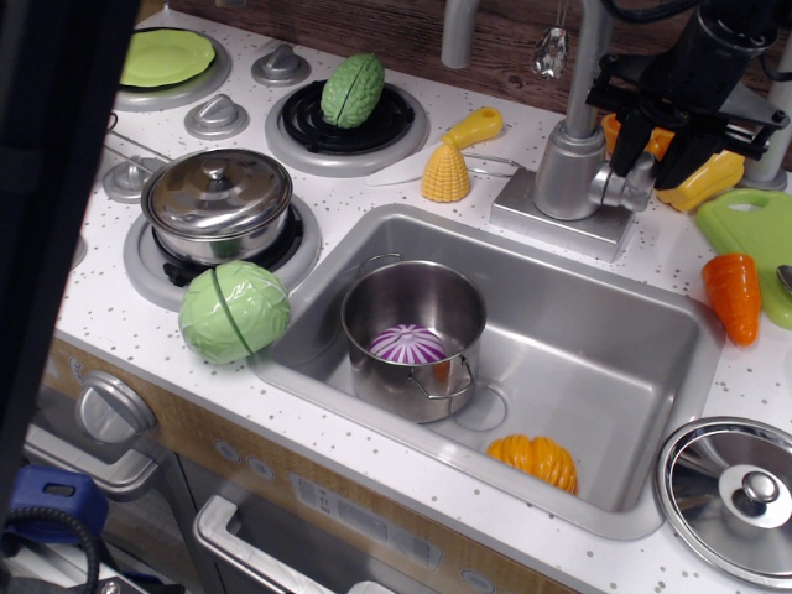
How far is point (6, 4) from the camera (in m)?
0.126
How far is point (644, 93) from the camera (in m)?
0.415
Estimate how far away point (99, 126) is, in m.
0.144
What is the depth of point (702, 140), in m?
0.411
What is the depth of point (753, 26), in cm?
34.7
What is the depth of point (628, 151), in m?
0.435
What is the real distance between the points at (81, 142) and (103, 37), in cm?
2.0
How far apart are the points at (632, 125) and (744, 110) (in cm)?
5.7
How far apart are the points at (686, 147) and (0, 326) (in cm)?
38.0
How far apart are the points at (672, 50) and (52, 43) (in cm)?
37.1
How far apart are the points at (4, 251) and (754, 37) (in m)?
0.341
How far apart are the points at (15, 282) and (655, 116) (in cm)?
35.9
